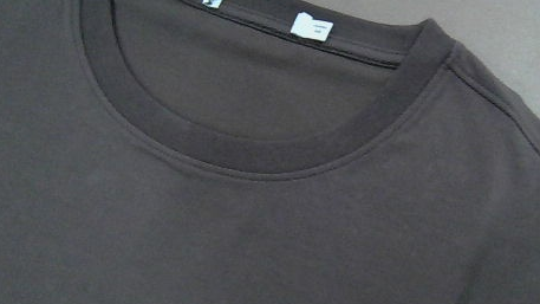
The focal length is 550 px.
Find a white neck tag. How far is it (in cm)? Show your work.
Pixel: (307, 27)
Edge pixels: (295, 21), (328, 34)
Size in pixels = √((328 - 295)² + (34 - 21)²) = 35 px
Actual size ≈ 1.8 cm
Depth = focal length × actual size / size in pixels = 550 × 1.8 / 35 = 28.3 cm
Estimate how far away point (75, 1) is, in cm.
29.1
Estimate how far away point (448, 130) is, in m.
0.267
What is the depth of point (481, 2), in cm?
28.6
